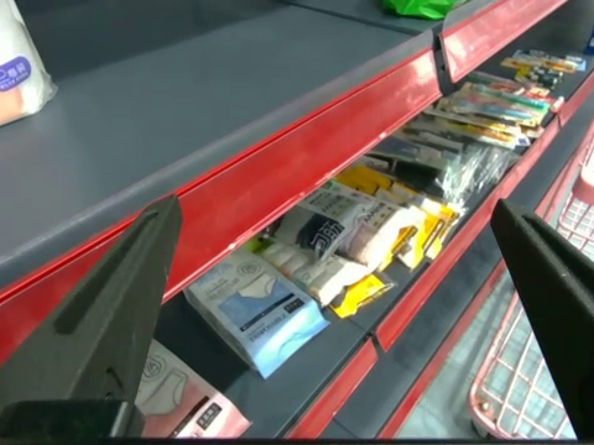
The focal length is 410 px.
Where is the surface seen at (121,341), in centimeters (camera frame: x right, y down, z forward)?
(-3.8, 2.6, 9.0)

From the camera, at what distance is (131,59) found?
0.922 feet

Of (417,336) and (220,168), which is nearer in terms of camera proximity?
(220,168)

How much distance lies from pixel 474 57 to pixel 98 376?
1.177 feet

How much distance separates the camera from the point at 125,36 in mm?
321

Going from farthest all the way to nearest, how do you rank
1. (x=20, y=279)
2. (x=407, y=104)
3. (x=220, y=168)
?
(x=407, y=104), (x=220, y=168), (x=20, y=279)

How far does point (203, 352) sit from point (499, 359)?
703mm

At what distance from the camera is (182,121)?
21.1cm

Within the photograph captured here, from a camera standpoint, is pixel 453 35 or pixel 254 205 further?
pixel 453 35

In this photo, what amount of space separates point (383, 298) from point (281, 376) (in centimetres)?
19.3

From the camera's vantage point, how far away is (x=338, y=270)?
23.87 inches

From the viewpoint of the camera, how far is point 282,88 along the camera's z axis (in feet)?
0.77

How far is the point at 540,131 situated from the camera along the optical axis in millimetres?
928

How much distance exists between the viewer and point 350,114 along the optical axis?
0.24 metres

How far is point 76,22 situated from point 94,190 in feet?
0.85

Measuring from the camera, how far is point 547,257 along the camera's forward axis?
100mm

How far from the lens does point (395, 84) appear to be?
10.70 inches

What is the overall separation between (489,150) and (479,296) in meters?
0.42

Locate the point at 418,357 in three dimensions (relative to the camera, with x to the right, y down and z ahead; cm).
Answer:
(28.1, 31.2, 92.4)

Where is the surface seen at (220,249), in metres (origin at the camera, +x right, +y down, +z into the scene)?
(-0.036, 0.012, 0.194)

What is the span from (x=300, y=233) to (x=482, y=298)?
65.5 centimetres

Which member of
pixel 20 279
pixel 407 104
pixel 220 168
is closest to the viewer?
pixel 20 279
